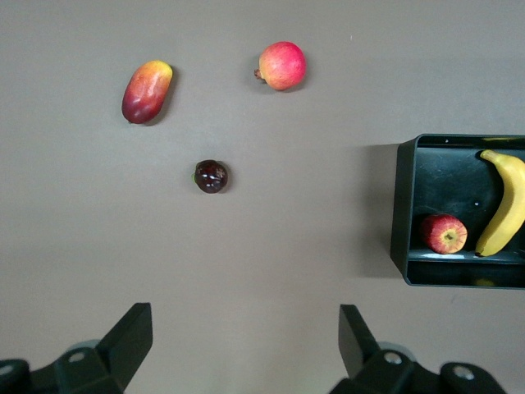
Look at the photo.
Query: If the image is revealed gradually from the bottom up, which of the small dark glossy round fruit near (210,176) or the pomegranate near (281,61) appears last?
a: the pomegranate
b: the small dark glossy round fruit
Result: a
Query: Which of the pomegranate or the small dark glossy round fruit near (210,176) has the larger y coordinate if y increases downward in the image?
a: the small dark glossy round fruit
b: the pomegranate
Result: a
